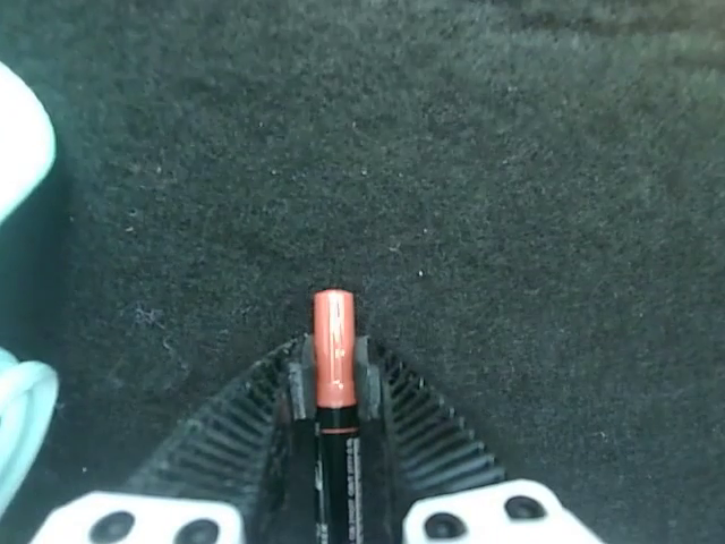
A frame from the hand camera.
Is point [375, 52] further away from the camera than point [593, 416]? Return a boolean. -> false
Please determine how far apart point [593, 416] and point [86, 100] are. Answer in mm. Reply in plain English. -> My estimate is 156 mm.
Need depth of point [679, 103] from the camera. Answer in mm. Reply in plain English. -> Estimated at 127 mm.
If I'm looking through this camera, how far away is point [62, 406]? Answer in mm. Reply in plain English. -> 141 mm, roughly.
Tell me how far into the scene point [86, 100] sits, measured from the camera. Answer in mm. Reply in plain English. -> 124 mm or so.
Depth to point [280, 292], please. Answer in mm. Reply in plain English. -> The depth is 136 mm.
What depth would a depth sensor at the camera report for point [146, 302]? Answer in mm. Reply in plain English. -> Depth: 136 mm.
